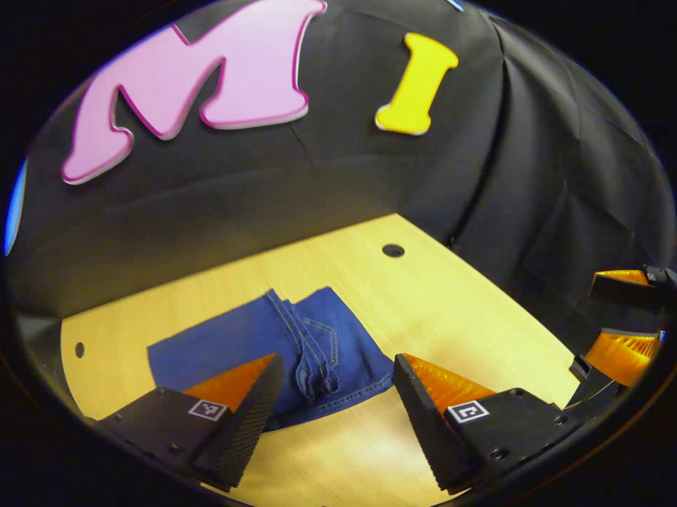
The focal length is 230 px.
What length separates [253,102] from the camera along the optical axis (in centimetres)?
20.8

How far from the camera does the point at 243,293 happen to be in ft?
1.30

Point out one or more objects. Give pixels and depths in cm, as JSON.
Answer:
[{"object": "blue jeans", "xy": [209, 344], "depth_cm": 30.2}, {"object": "wooden table", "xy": [455, 310], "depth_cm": 37.2}]

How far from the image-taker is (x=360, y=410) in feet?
0.76

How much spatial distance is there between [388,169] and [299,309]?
375 millimetres

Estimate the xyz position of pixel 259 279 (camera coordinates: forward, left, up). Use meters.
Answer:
(0.429, 0.157, -0.058)

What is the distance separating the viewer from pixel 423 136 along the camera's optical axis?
42.3 cm

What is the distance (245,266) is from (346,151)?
0.33m

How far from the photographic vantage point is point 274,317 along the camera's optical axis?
34.8cm

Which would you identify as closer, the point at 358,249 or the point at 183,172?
the point at 183,172

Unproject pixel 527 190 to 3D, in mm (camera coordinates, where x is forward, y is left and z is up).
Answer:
(500, -596, 234)

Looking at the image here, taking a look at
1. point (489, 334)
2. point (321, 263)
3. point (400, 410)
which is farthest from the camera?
point (321, 263)

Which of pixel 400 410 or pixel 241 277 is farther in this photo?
pixel 241 277

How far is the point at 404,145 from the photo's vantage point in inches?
16.54

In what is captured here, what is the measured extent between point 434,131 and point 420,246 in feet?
1.07

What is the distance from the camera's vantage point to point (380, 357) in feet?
0.85

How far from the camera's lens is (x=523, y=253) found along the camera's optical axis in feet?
2.02

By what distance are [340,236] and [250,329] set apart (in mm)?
324
